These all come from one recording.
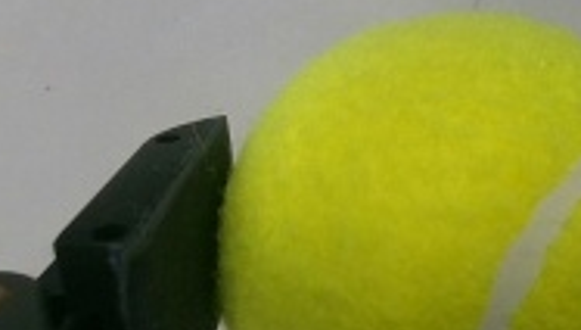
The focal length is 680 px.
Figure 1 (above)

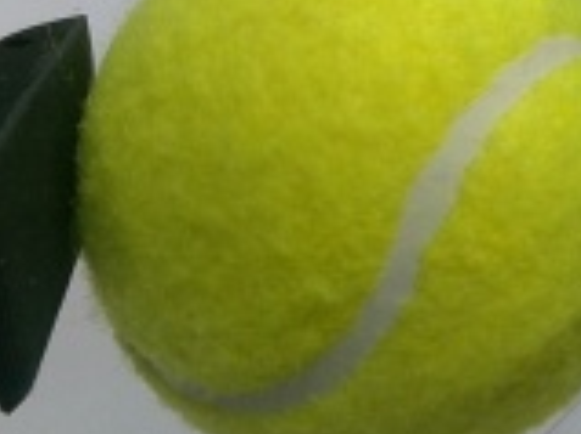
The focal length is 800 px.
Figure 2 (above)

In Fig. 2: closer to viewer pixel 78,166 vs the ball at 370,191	ball at 370,191
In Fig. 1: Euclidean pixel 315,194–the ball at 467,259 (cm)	2.0
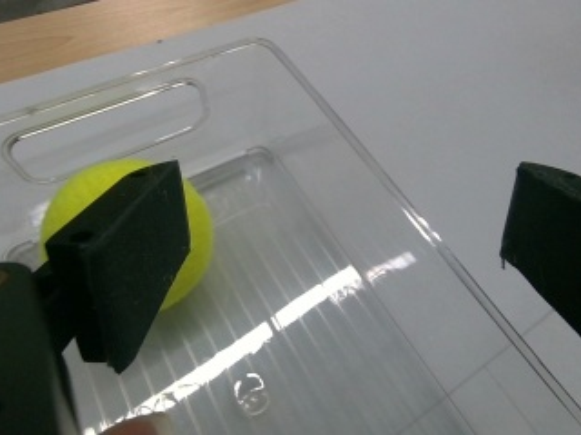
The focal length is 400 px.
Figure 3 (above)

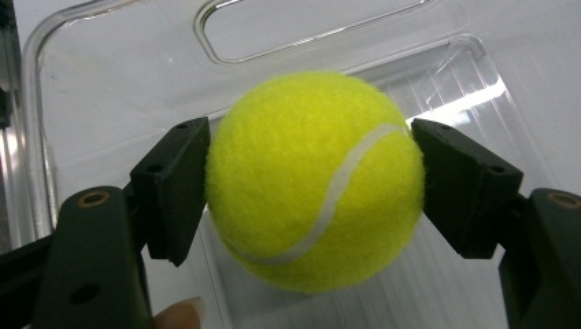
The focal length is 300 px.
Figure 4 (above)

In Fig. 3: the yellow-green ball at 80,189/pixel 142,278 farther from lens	yellow-green ball at 80,189
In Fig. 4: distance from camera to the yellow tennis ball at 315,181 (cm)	7.6
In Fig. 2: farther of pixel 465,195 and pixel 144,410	pixel 144,410
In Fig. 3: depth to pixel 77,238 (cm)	7.1
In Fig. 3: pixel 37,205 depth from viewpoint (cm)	21.9
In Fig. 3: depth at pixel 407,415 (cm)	16.8
